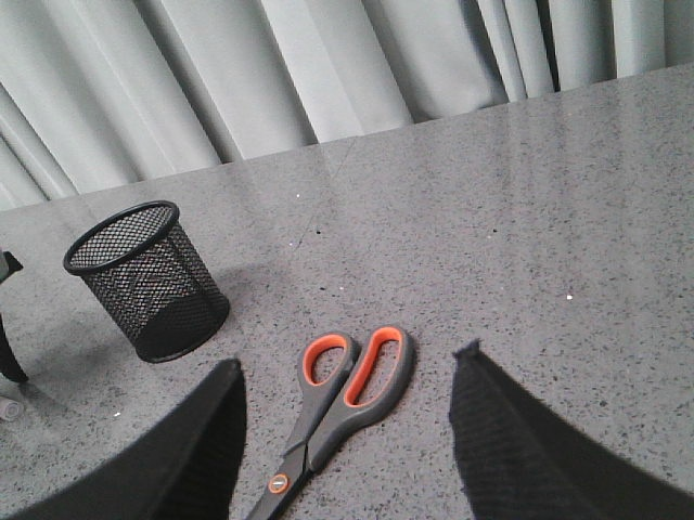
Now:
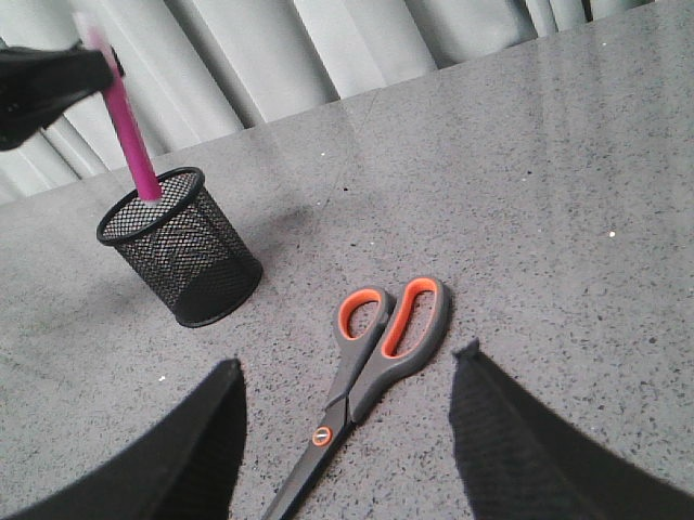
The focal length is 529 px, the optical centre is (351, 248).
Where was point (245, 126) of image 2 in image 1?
[222, 160]
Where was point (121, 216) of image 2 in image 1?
[91, 244]
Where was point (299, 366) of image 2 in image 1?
[260, 409]
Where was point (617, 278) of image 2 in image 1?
[572, 340]
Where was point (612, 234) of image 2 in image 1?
[569, 297]
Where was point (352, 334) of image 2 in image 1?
[316, 379]
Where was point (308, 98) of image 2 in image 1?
[287, 139]
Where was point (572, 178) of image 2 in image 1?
[534, 239]
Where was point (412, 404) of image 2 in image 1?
[371, 455]
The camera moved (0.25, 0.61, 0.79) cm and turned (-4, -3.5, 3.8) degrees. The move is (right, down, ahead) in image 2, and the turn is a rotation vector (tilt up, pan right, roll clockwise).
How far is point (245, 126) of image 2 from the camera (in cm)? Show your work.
Match in image 1: (222, 160)
Lens distortion: small
With the camera's turn undone = (222, 160) rotated by (4, 3.5, -3.8) degrees = (248, 131)
Disparity in y = 131 - 126 = 5 px, too small to triangulate
Depth by eye ~ 77.0 cm
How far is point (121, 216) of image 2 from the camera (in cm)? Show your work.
Match in image 1: (91, 244)
Lens distortion: small
With the camera's turn undone = (91, 244) rotated by (4, 3.5, -3.8) degrees = (129, 223)
Disparity in x = 129 - 121 = 8 px, too small to triangulate
Depth by eye ~ 41.2 cm
